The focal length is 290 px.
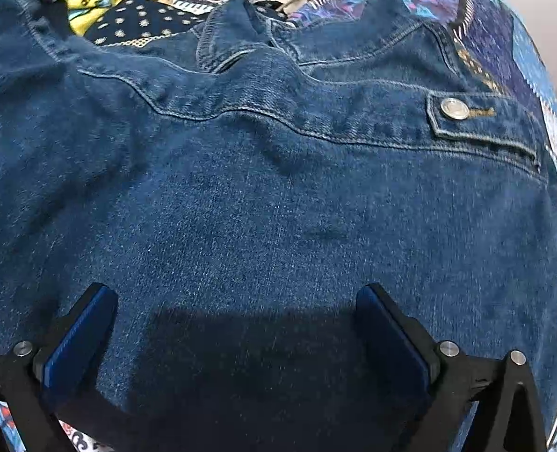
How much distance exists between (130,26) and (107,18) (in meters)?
0.042

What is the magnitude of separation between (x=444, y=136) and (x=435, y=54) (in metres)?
0.060

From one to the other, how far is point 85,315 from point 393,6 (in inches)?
9.40

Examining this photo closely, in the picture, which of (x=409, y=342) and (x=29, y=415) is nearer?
(x=29, y=415)

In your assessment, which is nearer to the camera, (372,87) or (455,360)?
(455,360)

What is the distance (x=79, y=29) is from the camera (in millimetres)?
212

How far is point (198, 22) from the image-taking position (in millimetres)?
249

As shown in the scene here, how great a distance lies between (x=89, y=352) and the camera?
7.4 centimetres

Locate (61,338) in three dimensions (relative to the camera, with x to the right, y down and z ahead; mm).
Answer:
(-60, 34, 61)

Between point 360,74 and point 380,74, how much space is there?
0.47 inches

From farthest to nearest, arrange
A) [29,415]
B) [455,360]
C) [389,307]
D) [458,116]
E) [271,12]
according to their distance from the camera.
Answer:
1. [271,12]
2. [458,116]
3. [389,307]
4. [455,360]
5. [29,415]

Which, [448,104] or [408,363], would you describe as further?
[448,104]

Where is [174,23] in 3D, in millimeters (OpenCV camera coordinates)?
(-104, -218, 238)

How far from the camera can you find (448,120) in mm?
125

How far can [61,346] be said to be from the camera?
5.8cm

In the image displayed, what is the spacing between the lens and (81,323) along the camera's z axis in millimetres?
71

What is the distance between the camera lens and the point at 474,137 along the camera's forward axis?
123 mm

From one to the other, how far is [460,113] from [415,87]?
29 mm

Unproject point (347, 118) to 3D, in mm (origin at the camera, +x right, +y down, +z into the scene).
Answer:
(36, -53, 136)

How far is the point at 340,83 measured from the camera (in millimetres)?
146

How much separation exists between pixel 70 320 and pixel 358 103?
15.8 cm

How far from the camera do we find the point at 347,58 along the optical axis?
0.150 m

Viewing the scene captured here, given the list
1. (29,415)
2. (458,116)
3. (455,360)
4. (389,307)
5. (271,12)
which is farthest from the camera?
(271,12)
